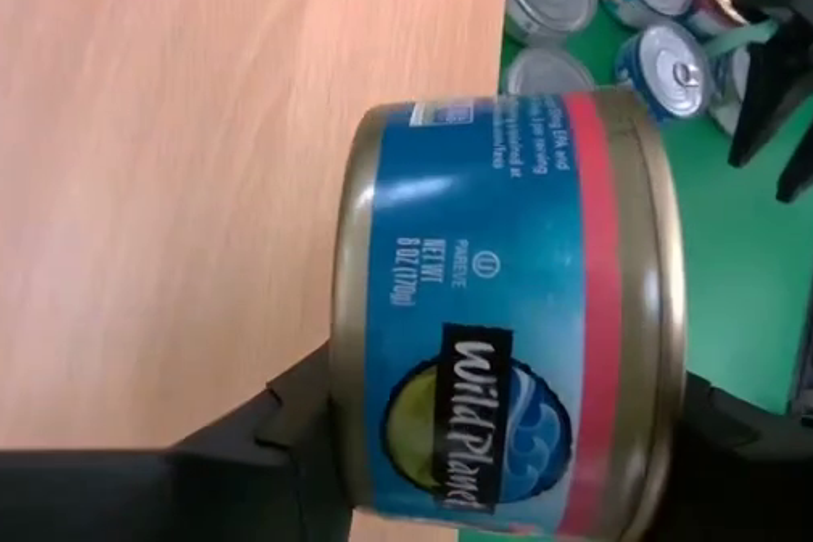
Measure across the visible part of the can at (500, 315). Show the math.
Actual span ≈ 4.3 cm
Opposite edges: (332, 315), (685, 315)
Apparent span = 685 − 332 = 353 px
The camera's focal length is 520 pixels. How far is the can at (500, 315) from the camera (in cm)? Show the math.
Distance from the camera = focal length × actual span / apparent span = 520 × 4.3 / 353 = 6.3 cm
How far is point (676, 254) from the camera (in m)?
0.063
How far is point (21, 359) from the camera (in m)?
0.125
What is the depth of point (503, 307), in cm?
6.2
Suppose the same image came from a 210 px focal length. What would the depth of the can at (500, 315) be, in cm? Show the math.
Distance from the camera = focal length × actual span / apparent span = 210 × 4.3 / 353 = 2.6 cm
